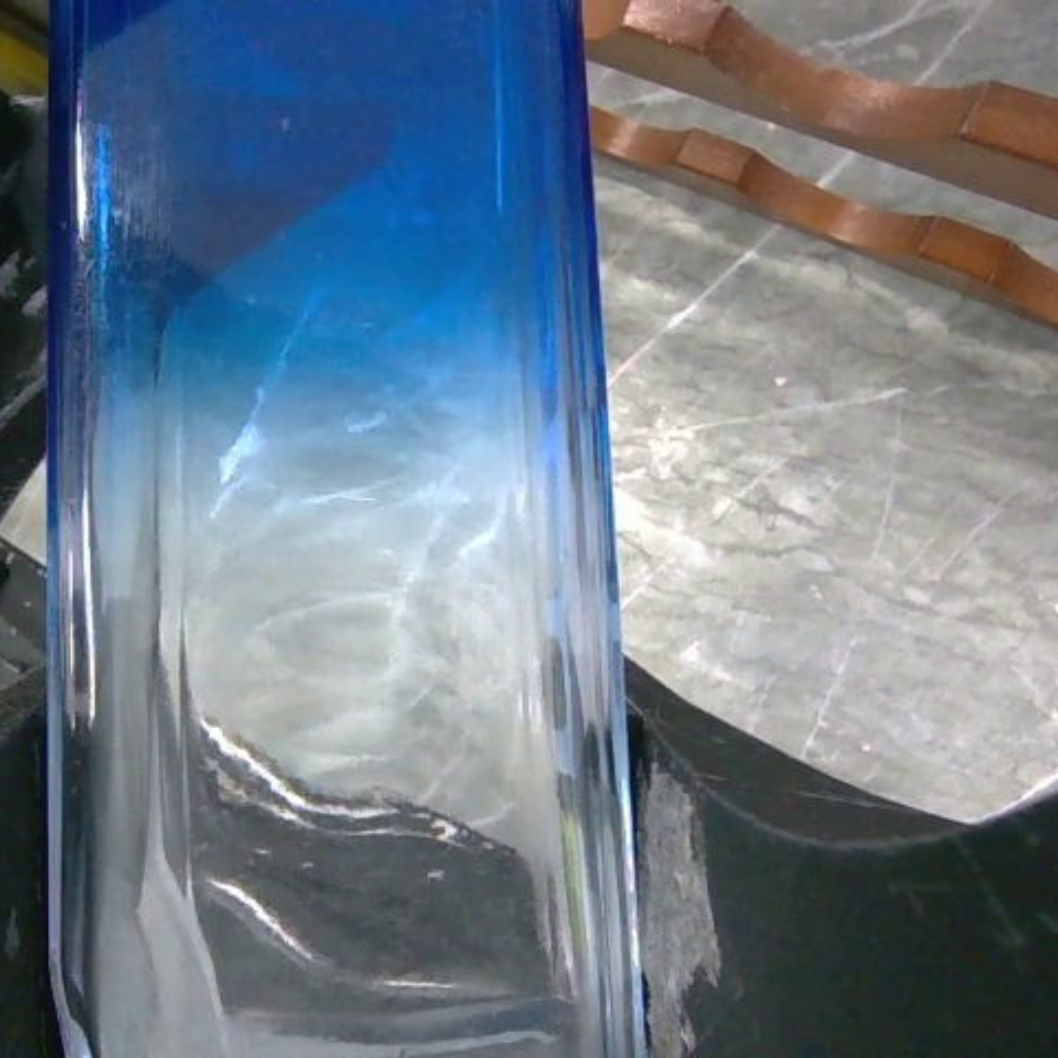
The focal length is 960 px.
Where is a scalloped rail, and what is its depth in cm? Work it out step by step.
Location: (1017, 144)
Endpoints: (946, 181), (979, 84)
Apparent size = sqrt((979 - 946)^2 + (181 - 84)^2) = 102 px
Physical size ≈ 2.7 cm
Depth = focal length * physical size / apparent size = 960 * 2.7 / 102 = 25.4 cm
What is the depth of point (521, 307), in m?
0.10
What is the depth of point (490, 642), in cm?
9.6
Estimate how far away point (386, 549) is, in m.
0.10
